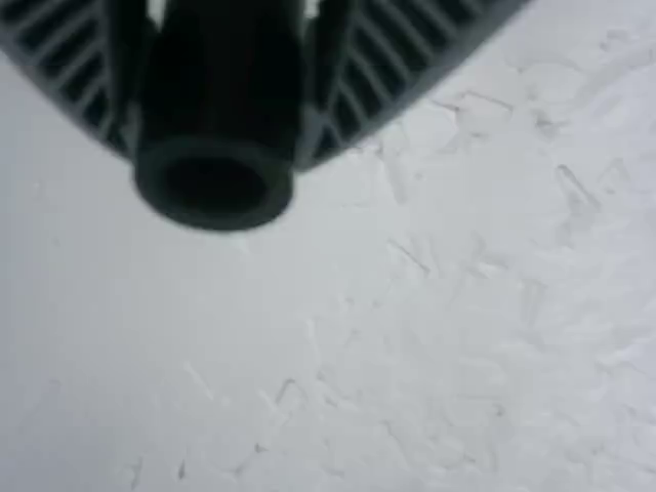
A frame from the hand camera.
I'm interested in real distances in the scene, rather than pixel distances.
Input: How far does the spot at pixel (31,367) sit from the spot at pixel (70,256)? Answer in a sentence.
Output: The straight-line distance between the spot at pixel (70,256) and the spot at pixel (31,367) is 0.062m.
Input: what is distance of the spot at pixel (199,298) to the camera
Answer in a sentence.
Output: The spot at pixel (199,298) has a depth from the camera of 0.232m.
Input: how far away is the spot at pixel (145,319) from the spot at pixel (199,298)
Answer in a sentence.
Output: The spot at pixel (145,319) lies at a distance from the spot at pixel (199,298) of about 0.030m.
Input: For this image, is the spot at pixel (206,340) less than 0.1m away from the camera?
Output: No.
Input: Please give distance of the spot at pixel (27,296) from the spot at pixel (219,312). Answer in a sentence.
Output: distance from the spot at pixel (27,296) to the spot at pixel (219,312) is roughly 0.101m
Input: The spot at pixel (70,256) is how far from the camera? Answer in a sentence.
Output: Looking through the camera, the spot at pixel (70,256) is about 0.235m away.
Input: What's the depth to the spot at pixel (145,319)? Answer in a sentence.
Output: Relative to the camera, the spot at pixel (145,319) sits at a depth of 0.234m.
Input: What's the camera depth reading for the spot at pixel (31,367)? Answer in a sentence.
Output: The camera's distance to the spot at pixel (31,367) comes out to 0.240m.
